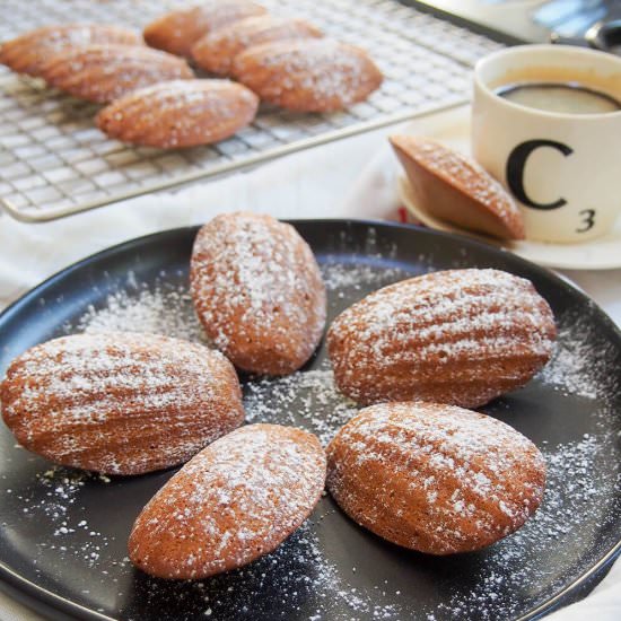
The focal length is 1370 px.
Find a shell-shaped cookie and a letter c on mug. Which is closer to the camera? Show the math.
Shell-shaped cookie: pixel (443, 339), depth ≈ 46.2 cm
Letter c on mug: pixel (519, 166), depth ≈ 55.7 cm
Depths: 46.2 < 55.7
Closer: shell-shaped cookie
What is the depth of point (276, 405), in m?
0.466
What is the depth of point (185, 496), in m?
0.400
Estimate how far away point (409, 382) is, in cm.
45.9
